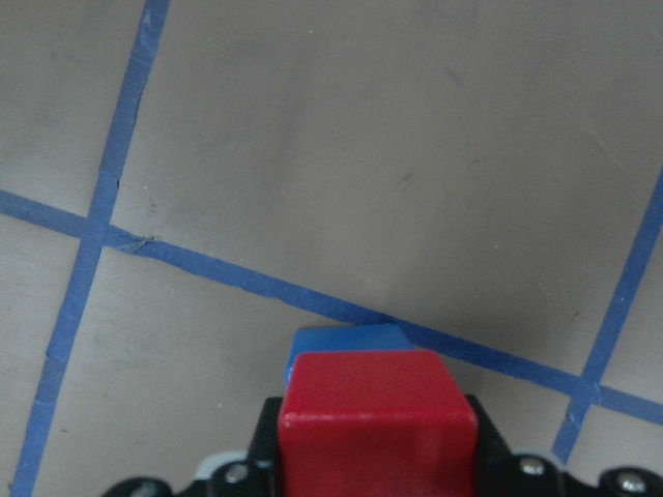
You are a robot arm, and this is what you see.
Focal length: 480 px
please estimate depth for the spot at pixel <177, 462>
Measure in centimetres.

Around 22.5 cm.

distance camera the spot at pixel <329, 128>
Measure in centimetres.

Around 21.0 cm.

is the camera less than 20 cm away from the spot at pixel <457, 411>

Yep.

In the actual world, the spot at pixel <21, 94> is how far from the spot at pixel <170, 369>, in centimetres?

Around 13.7 cm.

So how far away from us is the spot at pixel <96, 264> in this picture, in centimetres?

Around 21.4 cm.

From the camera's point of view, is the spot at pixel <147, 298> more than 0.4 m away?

Nope.

